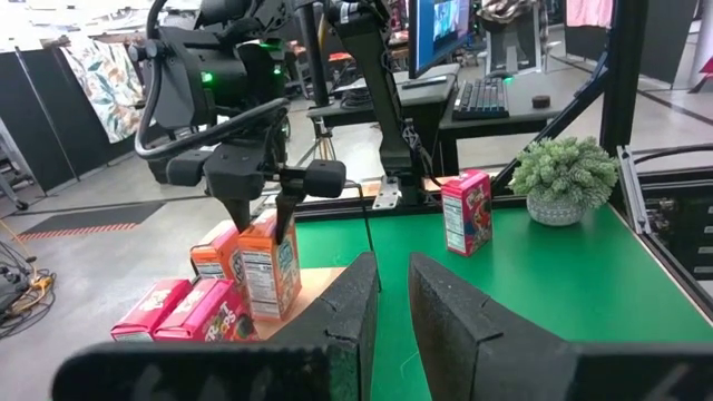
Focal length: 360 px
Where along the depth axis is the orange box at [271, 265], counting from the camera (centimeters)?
41.4 centimeters.
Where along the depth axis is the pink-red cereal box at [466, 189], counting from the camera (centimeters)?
54.8 centimeters.
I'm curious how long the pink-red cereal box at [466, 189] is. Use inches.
5.3 inches.
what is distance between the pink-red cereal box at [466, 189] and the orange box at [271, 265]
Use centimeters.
31.0 centimeters.
